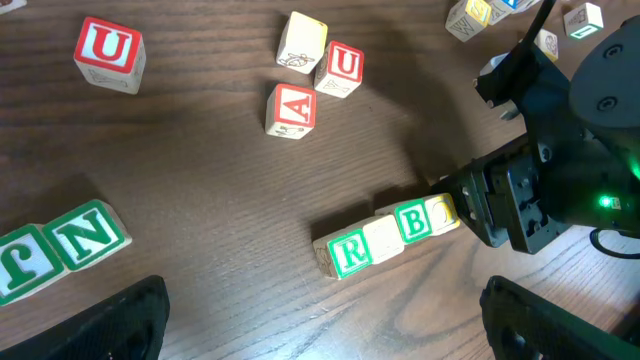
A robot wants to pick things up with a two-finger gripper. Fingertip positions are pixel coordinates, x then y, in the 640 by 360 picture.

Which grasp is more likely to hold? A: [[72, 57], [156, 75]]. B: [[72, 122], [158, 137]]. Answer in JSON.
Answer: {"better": "A", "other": "misses"}

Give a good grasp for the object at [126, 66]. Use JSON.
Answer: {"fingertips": [[68, 53], [160, 76]]}

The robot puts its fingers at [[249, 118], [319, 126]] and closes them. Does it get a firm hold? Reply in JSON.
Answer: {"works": true}

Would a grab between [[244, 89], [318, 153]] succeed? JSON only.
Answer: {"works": true}

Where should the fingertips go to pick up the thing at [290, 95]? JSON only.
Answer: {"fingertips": [[243, 104], [324, 132]]}

